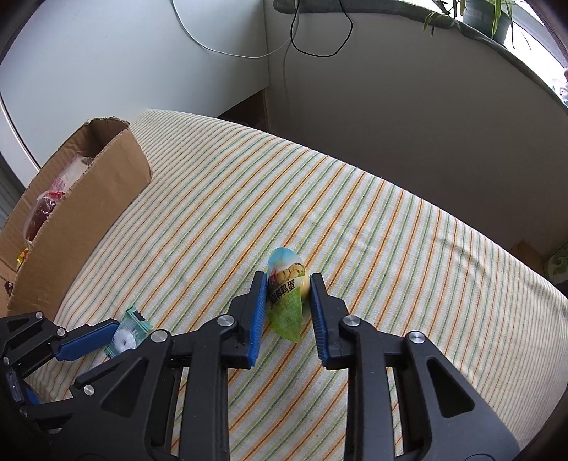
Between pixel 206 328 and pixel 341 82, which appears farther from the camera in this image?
pixel 341 82

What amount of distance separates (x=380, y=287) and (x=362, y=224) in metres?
0.047

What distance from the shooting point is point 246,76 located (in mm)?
489

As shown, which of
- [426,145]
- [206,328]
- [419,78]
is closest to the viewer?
[206,328]

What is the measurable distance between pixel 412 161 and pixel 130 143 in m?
0.593

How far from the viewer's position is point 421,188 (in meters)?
0.528

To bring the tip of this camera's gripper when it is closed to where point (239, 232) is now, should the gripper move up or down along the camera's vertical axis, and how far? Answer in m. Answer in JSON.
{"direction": "up", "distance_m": 0.030}

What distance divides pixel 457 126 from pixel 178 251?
1.856 ft

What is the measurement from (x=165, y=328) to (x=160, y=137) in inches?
8.95

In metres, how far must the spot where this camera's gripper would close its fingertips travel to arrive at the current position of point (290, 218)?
0.047

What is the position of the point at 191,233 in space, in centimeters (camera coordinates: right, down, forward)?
(-6.9, 0.7, 14.9)

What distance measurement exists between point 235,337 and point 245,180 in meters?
0.130

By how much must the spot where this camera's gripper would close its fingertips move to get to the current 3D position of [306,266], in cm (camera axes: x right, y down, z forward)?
(1.3, -1.0, 0.5)

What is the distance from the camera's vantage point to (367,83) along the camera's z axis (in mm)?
412

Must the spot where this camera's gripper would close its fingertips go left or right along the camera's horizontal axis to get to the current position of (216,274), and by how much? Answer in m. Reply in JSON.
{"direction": "left", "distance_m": 0.045}

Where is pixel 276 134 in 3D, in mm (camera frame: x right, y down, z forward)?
(-30, -311, 722)

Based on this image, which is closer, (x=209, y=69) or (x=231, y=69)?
(x=209, y=69)

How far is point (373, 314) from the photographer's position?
0.375 feet

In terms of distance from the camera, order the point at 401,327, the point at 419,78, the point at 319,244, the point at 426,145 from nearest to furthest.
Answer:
the point at 401,327
the point at 319,244
the point at 419,78
the point at 426,145

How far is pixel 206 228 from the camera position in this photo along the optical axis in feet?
0.496

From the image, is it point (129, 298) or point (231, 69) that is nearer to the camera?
point (129, 298)

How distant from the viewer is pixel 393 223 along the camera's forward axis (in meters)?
0.147

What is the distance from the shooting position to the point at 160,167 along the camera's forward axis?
0.194 meters

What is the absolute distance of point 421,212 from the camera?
151 mm

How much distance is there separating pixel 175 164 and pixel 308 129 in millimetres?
522

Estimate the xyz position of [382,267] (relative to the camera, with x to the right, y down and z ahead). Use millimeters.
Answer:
(63, 29, 130)

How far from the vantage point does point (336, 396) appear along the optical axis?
0.293 feet
